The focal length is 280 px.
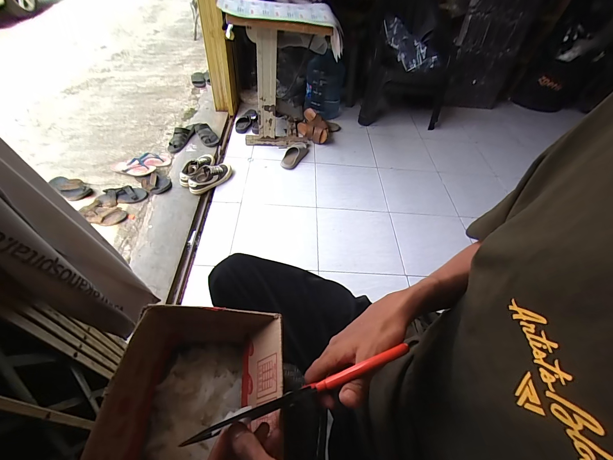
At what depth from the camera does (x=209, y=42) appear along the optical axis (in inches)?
61.13

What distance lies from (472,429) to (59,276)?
44.3 cm

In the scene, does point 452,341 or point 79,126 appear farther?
point 79,126

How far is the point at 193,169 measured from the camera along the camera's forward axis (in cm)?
143.6

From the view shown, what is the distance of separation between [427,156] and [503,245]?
1.81 m

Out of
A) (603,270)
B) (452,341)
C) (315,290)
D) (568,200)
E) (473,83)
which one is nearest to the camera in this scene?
(603,270)

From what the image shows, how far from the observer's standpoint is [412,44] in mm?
1874

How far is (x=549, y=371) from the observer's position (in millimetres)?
181

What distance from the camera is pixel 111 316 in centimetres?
40.9

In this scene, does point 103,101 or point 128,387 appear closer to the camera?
point 128,387

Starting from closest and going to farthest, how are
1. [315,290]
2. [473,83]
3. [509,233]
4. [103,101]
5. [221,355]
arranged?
1. [509,233]
2. [221,355]
3. [315,290]
4. [103,101]
5. [473,83]

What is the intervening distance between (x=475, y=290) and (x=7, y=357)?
646mm

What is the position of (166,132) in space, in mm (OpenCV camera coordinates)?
(-879, -613, 1766)

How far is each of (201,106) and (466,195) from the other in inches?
70.42

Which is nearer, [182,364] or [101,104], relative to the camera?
[182,364]

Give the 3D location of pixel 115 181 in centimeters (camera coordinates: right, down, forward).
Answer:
(-100.5, -25.7, 147.3)

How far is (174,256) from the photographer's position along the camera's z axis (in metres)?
1.20

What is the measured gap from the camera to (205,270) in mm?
1191

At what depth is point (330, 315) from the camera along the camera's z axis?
50.0 centimetres

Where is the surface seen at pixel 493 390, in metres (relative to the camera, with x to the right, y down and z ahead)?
(0.149, 0.127, 0.222)

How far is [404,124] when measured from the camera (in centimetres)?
204.7

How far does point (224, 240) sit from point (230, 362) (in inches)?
37.39

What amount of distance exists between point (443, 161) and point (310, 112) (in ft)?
3.12
